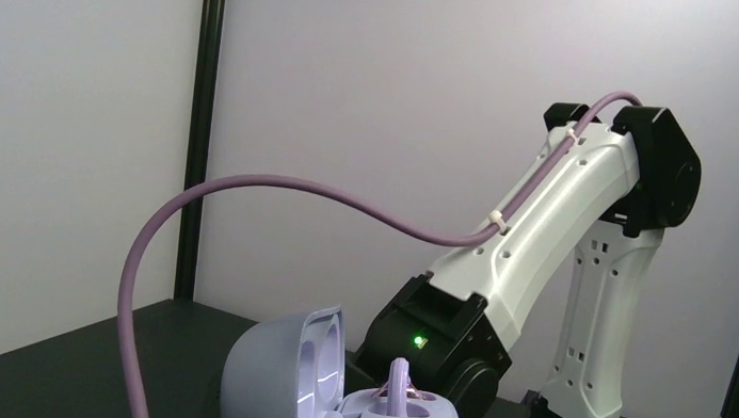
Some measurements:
I'd like to know the distance between pixel 731,179 and pixel 25,144. Give it in millimeters. Return JSON. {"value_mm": 1012}
What distance is there between pixel 62,357 and pixel 219,212, in millimeters? Return JSON. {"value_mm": 387}
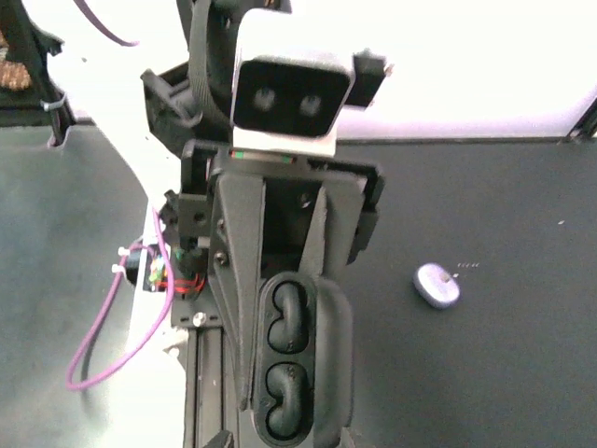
I'd like to know the distance between pixel 370,56 and pixel 121,212. Give it in millimeters. Return JSON. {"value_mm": 518}
What distance is there between pixel 462,223 and pixel 360,28, in millimeters? Return JSON. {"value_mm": 348}
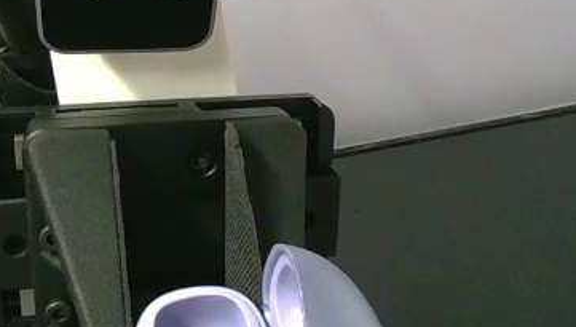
I'd like to know the distance between pixel 5,10 and pixel 77,31. Give it in millimeters. Return JSON. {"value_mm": 75}
What distance is there between pixel 299,166 and pixel 351,0, in millimeters? Return JSON. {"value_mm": 549}
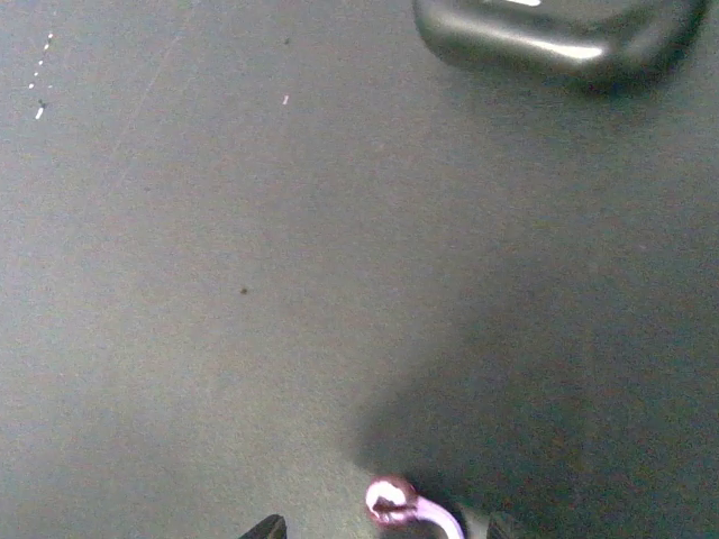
I'd like to know the distance between pixel 371,58 and pixel 682,357. Give it in millimeters. Return JSON. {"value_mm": 116}
What distance is there between pixel 539,227 and pixel 38,207, in millimeters? Return JSON. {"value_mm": 223}
